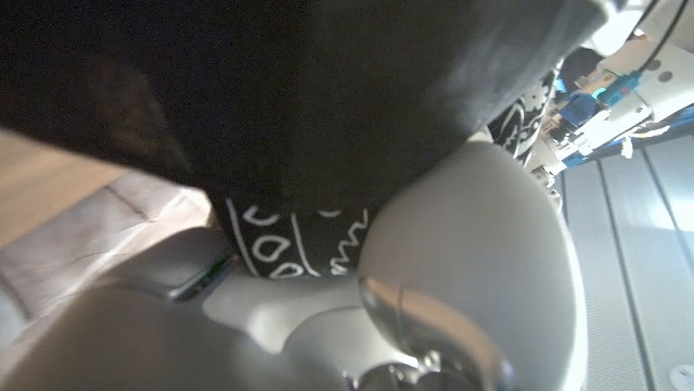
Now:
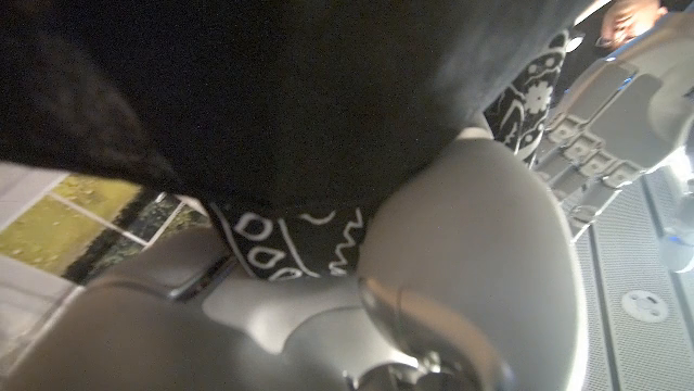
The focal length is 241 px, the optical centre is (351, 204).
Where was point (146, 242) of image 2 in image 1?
hidden
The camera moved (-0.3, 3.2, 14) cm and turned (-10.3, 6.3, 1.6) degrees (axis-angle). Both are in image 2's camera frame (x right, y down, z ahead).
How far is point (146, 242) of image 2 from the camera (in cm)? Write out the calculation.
Match in image 1: hidden, so can't triangulate
Estimated depth ≈ 37.2 cm
